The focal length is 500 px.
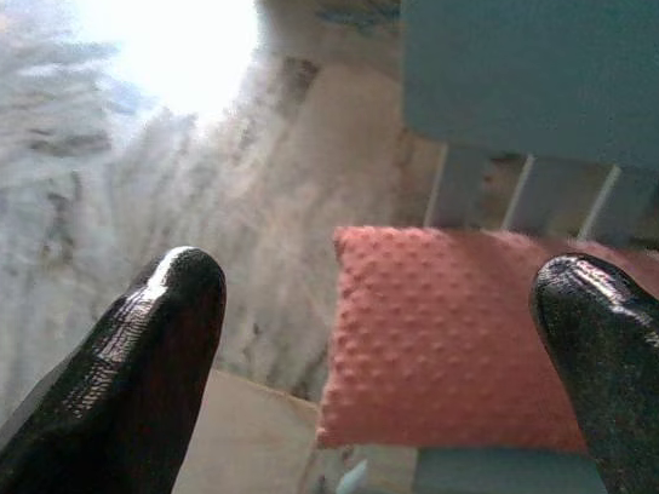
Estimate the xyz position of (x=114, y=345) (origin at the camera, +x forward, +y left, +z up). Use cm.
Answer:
(6.7, 2.9, -1.3)

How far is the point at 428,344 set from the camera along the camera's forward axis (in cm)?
47.4

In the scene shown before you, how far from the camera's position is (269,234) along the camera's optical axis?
1.011 m

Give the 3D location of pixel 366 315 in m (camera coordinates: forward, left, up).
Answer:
(0.503, -0.038, -0.070)

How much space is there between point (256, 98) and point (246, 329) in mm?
641

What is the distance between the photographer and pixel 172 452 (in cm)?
7.6

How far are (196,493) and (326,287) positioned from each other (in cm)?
40.3

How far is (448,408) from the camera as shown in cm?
45.2

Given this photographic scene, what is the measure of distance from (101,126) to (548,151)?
1051mm

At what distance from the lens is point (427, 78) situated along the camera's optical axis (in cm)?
46.1

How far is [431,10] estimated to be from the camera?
1.383 ft

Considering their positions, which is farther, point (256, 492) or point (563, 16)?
point (256, 492)

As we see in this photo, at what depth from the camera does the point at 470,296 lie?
494 millimetres

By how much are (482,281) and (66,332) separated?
29.28 inches

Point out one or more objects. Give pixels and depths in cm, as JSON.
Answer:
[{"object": "pillow", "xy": [441, 342], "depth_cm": 47.3}]

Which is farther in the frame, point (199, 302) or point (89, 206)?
point (89, 206)

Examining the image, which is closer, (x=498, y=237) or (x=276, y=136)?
(x=498, y=237)

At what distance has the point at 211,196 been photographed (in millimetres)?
1066
